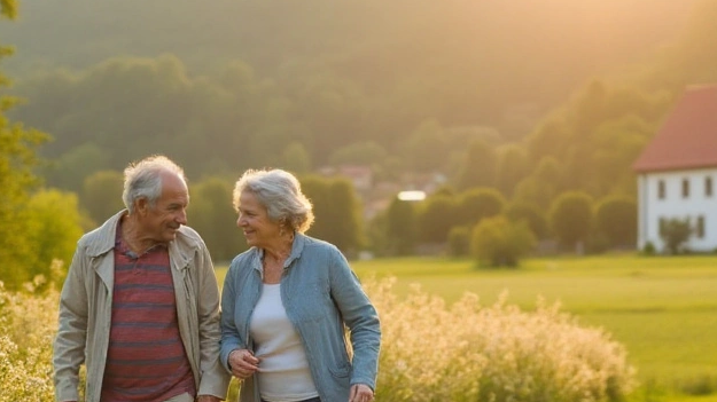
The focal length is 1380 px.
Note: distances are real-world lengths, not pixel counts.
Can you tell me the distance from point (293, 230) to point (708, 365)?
21681mm

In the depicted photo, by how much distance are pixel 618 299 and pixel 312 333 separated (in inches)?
1561

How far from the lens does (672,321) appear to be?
124ft

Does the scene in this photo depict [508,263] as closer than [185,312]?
No

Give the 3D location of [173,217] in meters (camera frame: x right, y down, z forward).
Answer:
(-0.95, 0.08, 7.19)

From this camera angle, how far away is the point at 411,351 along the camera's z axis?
13328 mm

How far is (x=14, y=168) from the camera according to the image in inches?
1042

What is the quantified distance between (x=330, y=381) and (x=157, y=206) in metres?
1.28

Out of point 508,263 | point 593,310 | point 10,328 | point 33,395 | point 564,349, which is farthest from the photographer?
point 508,263

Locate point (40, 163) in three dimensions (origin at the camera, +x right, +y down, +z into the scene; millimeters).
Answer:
(-6097, -718, 27011)

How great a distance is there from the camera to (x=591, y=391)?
17971 mm

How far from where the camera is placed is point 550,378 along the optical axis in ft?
53.1

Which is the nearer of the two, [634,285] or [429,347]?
[429,347]

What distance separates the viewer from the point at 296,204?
7396 millimetres

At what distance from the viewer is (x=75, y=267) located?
7.39 metres

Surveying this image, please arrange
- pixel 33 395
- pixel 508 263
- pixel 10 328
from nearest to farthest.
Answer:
pixel 33 395 < pixel 10 328 < pixel 508 263

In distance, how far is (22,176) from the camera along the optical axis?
2613 centimetres

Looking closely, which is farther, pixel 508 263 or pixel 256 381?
pixel 508 263

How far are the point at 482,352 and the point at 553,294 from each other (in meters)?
33.5

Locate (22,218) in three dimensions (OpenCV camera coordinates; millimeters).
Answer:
(-6284, 333, 26297)

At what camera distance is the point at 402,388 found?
12.8 meters

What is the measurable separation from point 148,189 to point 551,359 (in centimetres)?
1018

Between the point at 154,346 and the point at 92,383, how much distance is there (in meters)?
0.36
